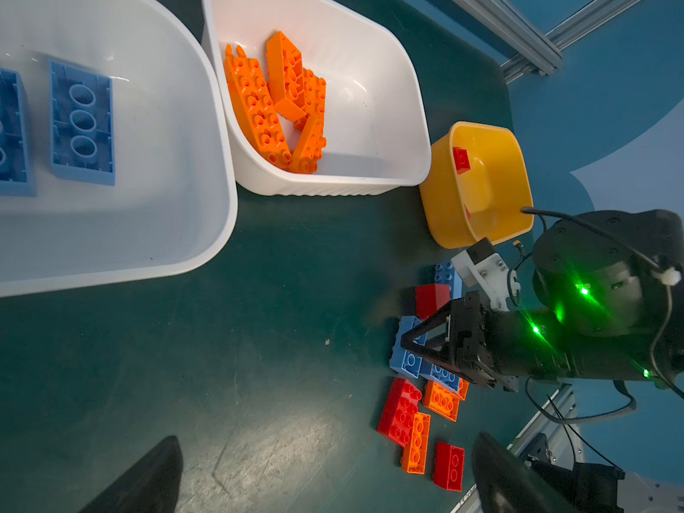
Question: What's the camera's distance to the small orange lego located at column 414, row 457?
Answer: 34.4 cm

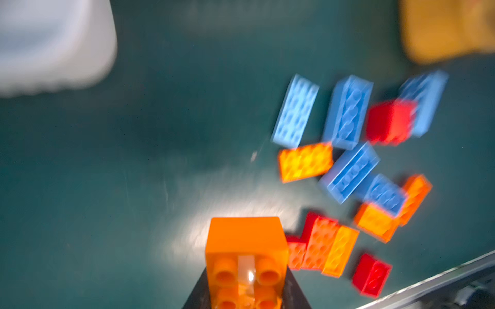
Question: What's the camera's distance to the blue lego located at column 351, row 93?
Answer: 19.3 cm

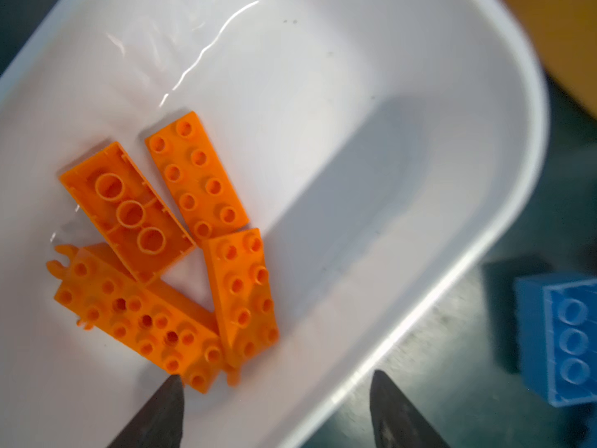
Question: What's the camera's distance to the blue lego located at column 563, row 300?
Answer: 15.4 cm

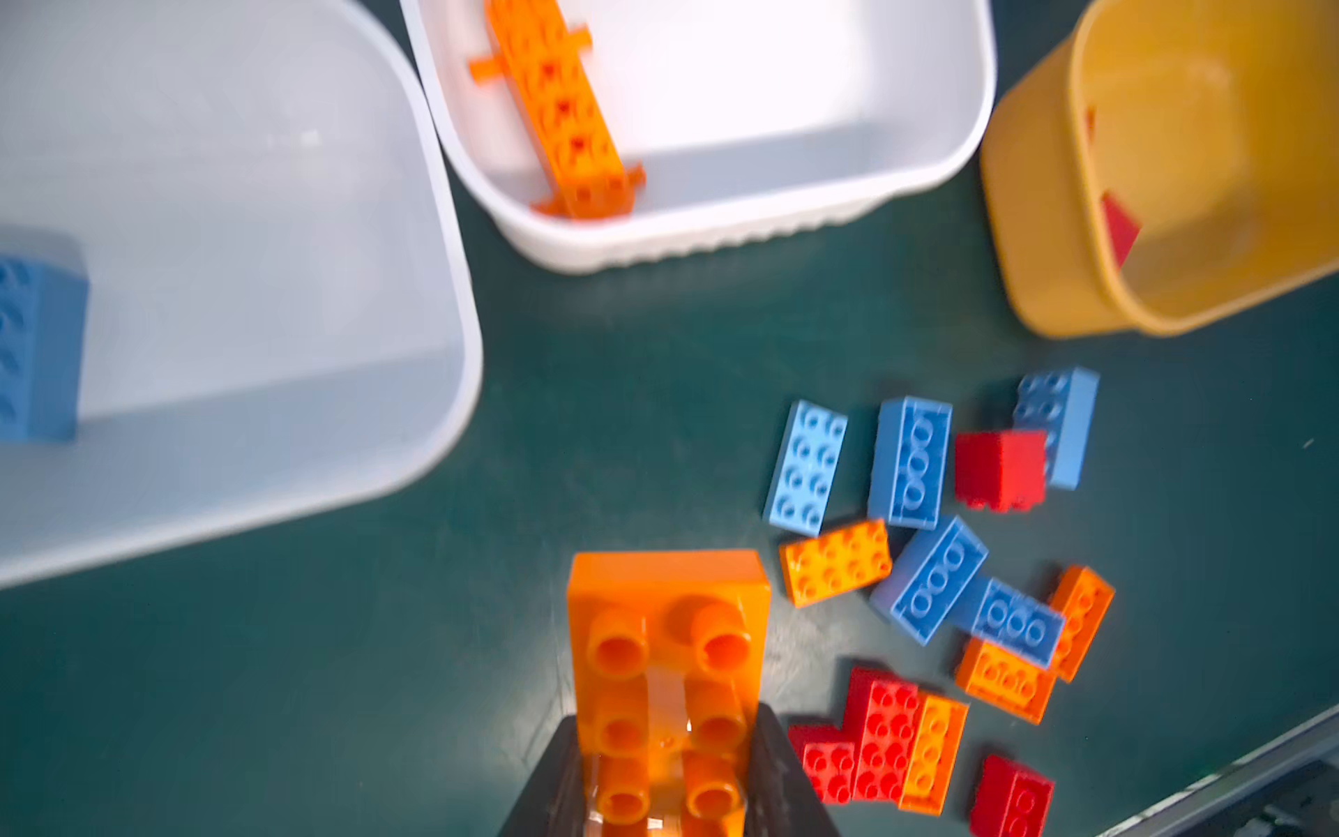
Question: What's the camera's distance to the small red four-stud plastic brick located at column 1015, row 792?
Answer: 29.1 cm

